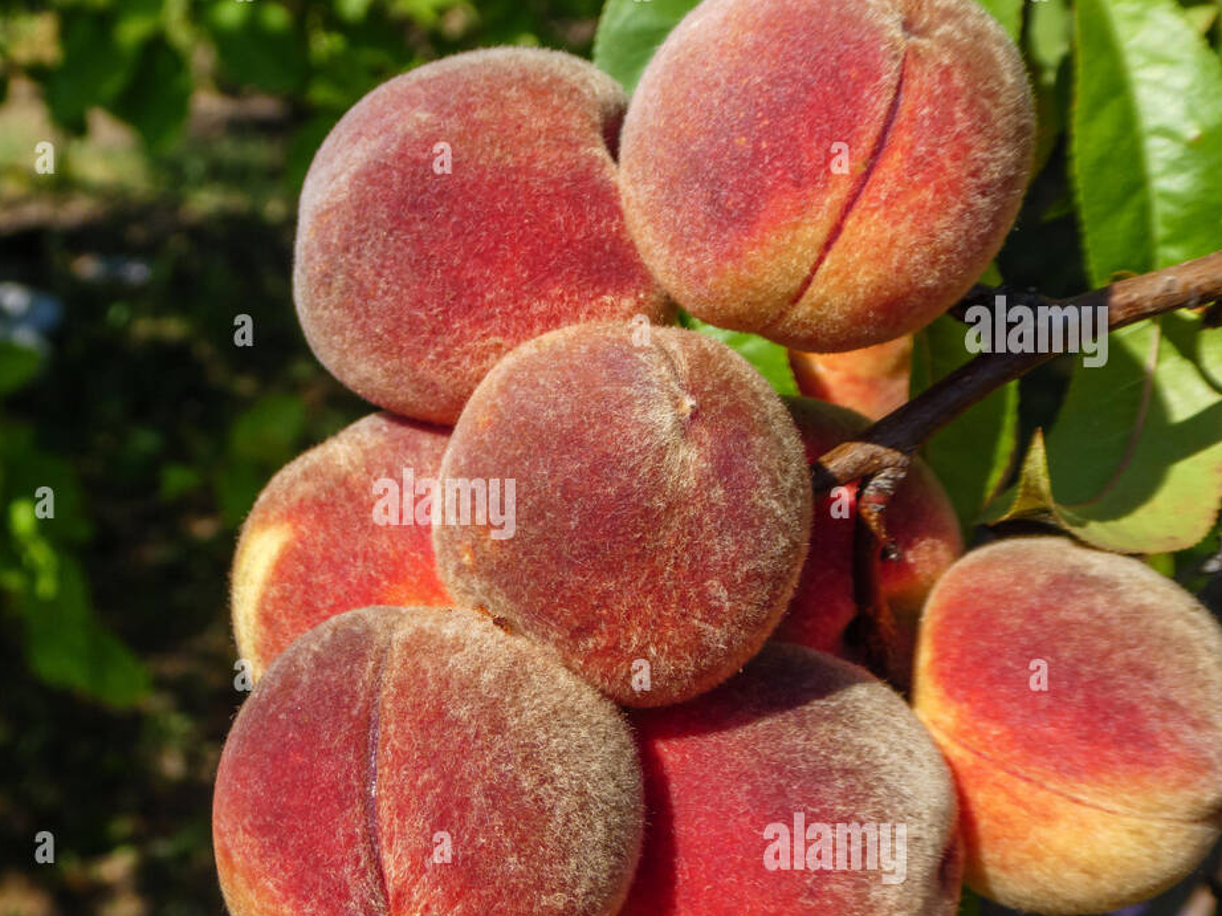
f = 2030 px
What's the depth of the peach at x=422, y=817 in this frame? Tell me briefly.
The peach at x=422, y=817 sits 11.1 in from the camera.
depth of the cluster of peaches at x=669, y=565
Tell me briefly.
The cluster of peaches at x=669, y=565 is at a depth of 11.2 in.
